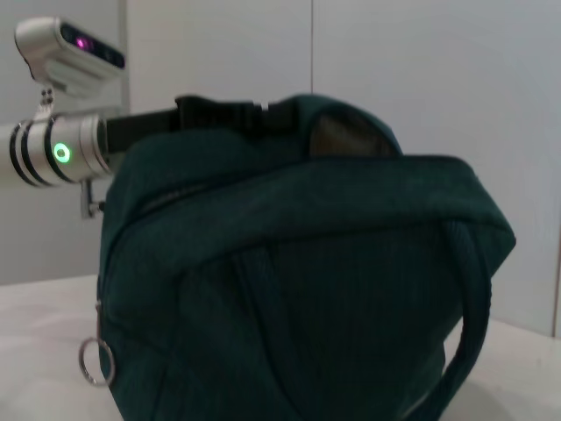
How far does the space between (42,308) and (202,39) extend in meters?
0.60

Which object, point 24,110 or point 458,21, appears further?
point 24,110

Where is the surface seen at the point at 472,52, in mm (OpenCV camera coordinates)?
(196, -169, 564)

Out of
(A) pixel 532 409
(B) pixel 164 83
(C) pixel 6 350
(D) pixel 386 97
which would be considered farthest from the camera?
(B) pixel 164 83

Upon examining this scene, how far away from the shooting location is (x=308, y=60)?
776 mm

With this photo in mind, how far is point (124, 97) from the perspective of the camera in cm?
140.3

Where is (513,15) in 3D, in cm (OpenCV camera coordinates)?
(22.2, -19.3, 52.5)

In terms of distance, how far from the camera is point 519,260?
1.790 feet

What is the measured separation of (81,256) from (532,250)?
120.5 centimetres

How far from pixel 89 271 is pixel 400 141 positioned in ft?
3.52

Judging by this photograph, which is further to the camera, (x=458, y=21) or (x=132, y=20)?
(x=132, y=20)

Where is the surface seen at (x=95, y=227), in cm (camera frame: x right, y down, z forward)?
(-51.6, 4.1, 144.5)

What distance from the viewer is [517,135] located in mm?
534

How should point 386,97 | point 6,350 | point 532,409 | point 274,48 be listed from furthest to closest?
point 274,48
point 386,97
point 6,350
point 532,409

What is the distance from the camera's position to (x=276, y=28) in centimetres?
82.7

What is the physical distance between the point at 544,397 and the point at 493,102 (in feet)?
0.96

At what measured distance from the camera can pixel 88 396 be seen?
0.42m

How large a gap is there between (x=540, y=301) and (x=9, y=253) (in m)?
1.25

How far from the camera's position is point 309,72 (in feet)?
2.54

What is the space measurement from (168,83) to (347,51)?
57.2cm

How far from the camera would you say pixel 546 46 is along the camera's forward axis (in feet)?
1.65

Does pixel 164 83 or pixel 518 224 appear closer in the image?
pixel 518 224

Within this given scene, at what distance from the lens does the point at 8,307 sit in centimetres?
62.7
